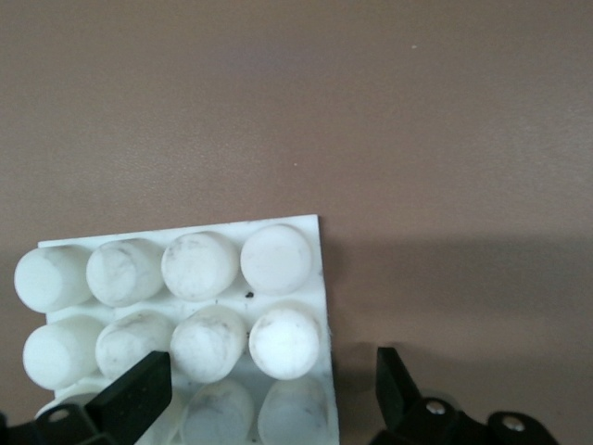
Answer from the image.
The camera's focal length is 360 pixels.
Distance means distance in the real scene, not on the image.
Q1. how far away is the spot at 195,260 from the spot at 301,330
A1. 2 in.

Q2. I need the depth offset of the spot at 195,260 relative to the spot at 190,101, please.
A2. -1 in.

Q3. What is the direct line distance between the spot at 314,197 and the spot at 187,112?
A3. 3 in.

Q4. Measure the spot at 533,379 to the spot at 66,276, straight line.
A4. 8 in.

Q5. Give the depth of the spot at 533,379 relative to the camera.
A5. 6 in.

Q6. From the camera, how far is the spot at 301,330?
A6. 5 in.

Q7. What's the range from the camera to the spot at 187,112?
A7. 6 in.

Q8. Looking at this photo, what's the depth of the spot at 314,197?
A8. 6 in.

